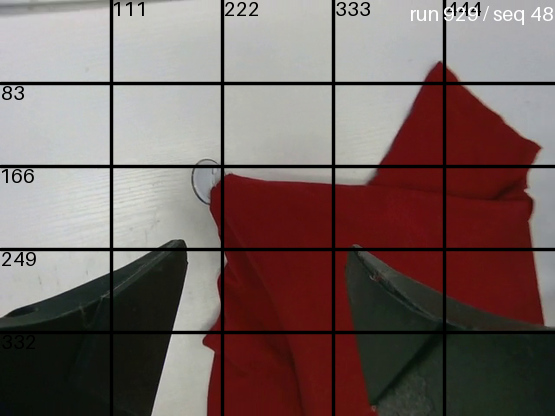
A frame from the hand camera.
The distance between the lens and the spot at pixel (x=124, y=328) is 0.09m.
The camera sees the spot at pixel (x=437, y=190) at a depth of 0.41m.
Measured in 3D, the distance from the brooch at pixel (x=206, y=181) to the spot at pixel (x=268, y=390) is 0.24m.
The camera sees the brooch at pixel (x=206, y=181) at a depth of 0.35m.
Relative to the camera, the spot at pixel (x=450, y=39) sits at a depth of 0.41m.
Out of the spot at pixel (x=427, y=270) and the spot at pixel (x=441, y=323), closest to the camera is the spot at pixel (x=441, y=323).
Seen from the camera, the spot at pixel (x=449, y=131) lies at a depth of 0.41m.
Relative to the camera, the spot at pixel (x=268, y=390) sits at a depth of 0.38m.
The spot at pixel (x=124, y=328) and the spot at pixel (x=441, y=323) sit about 0.08m from each other.
